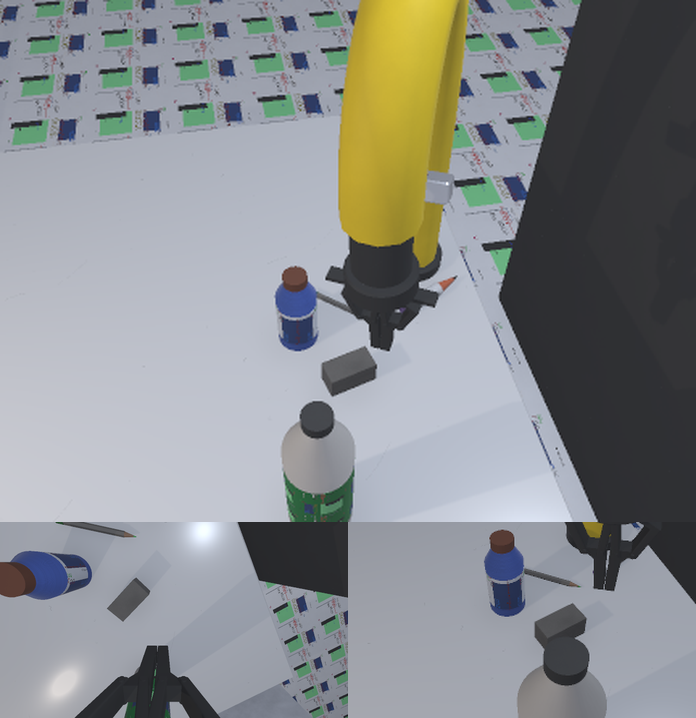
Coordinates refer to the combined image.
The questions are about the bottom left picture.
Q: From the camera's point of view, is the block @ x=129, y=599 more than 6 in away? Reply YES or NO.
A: YES
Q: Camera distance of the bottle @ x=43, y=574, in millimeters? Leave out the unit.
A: 159
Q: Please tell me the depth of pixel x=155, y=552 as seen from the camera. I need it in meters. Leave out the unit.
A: 0.250
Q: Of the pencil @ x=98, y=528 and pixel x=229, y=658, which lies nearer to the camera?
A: pencil @ x=98, y=528
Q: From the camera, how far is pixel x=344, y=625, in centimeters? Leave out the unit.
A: 107.5
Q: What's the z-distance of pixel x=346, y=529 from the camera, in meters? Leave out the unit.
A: 0.395
